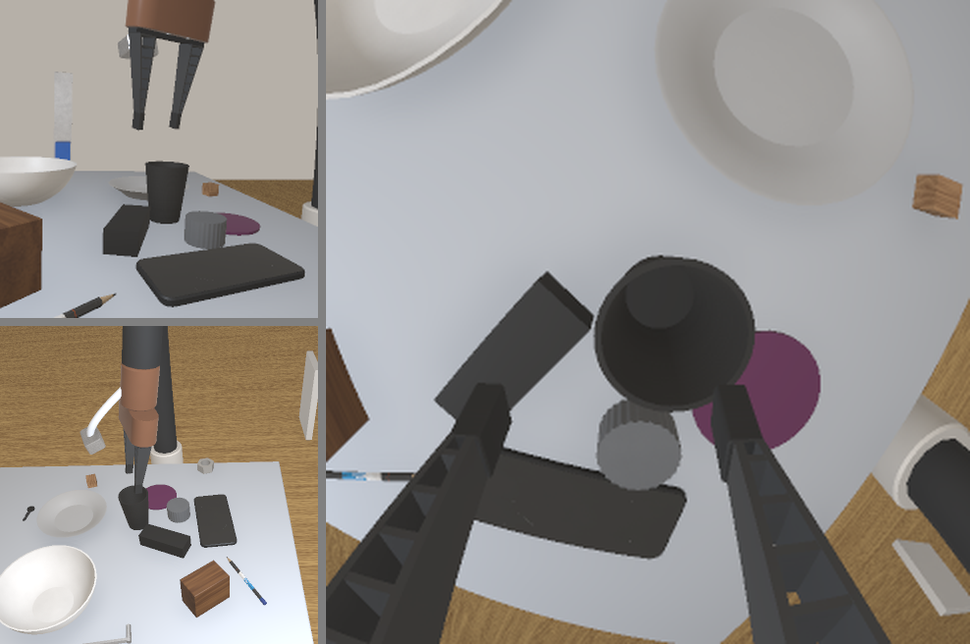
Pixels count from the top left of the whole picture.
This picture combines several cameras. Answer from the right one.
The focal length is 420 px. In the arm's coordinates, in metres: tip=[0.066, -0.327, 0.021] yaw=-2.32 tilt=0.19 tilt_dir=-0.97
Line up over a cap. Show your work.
Cap: at (638, 445)
Where the gripper would land: (614, 319)
Offset right in the picture ≈ 0.012 m
Offset up in the picture ≈ -0.083 m
Picture right, in the arm's axes = (cos(yaw), sin(yaw)) = (cos(-2.32), sin(-2.32)) = (-0.681, -0.732)
Picture up, in the arm's axes = (-sin(yaw), cos(yaw)) = (0.732, -0.681)
Move = offset right × picture right + offset up × picture up = 0.012 × (-0.681, -0.732) + (-0.083) × (0.732, -0.681) = (-0.069, 0.048) m
New position = tip + move = (0.066, -0.327) + (-0.069, 0.048) = (-0.003, -0.279) m
Distance to move = √((-0.069)² + 0.048²) = 0.084 m
Lined up before moving (within 0.02 m)? 0.084 ≥ 0.02, so no
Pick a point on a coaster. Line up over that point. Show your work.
Coaster: at (776, 387)
Where the gripper would land: (614, 319)
Offset right in the picture ≈ 0.104 m
Offset up in the picture ≈ -0.060 m
Picture right, in the arm's axes = (cos(yaw), sin(yaw)) = (cos(-2.32), sin(-2.32)) = (-0.681, -0.732)
Picture up, in the arm's axes = (-sin(yaw), cos(yaw)) = (0.732, -0.681)
Move = offset right × picture right + offset up × picture up = 0.104 × (-0.681, -0.732) + (-0.060) × (0.732, -0.681) = (-0.115, -0.035) m
New position = tip + move = (0.066, -0.327) + (-0.115, -0.035) = (-0.049, -0.362) m
Distance to move = √((-0.115)² + (-0.035)²) = 0.120 m
Lined up before moving (within 0.02 m)? 0.120 ≥ 0.02, so no
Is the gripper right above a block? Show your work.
Block: at (522, 345)
Where the gripper would land: (614, 319)
Offset right in the picture ≈ -0.052 m
Offset up in the picture ≈ -0.020 m
Picture right, in the arm's axes = (cos(yaw), sin(yaw)) = (cos(-2.32), sin(-2.32)) = (-0.681, -0.732)
Picture up, in the arm's axes = (-sin(yaw), cos(yaw)) = (0.732, -0.681)
Move = offset right × picture right + offset up × picture up = -0.052 × (-0.681, -0.732) + (-0.020) × (0.732, -0.681) = (0.021, 0.052) m
New position = tip + move = (0.066, -0.327) + (0.021, 0.052) = (0.087, -0.275) m
Distance to move = √(0.021² + 0.052²) = 0.056 m
Lined up (within 0.02 m)? 0.056 ≥ 0.02, so no
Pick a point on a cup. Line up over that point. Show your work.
Cup: at (673, 334)
Where the gripper would land: (614, 319)
Offset right in the picture ≈ 0.033 m
Offset up in the picture ≈ -0.018 m
Picture right, in the arm's axes = (cos(yaw), sin(yaw)) = (cos(-2.32), sin(-2.32)) = (-0.681, -0.732)
Picture up, in the arm's axes = (-sin(yaw), cos(yaw)) = (0.732, -0.681)
Move = offset right × picture right + offset up × picture up = 0.033 × (-0.681, -0.732) + (-0.018) × (0.732, -0.681) = (-0.036, -0.012) m
New position = tip + move = (0.066, -0.327) + (-0.036, -0.012) = (0.030, -0.339) m
Distance to move = √((-0.036)² + (-0.012)²) = 0.038 m
Lined up before moving (within 0.02 m)? 0.038 ≥ 0.02, so no
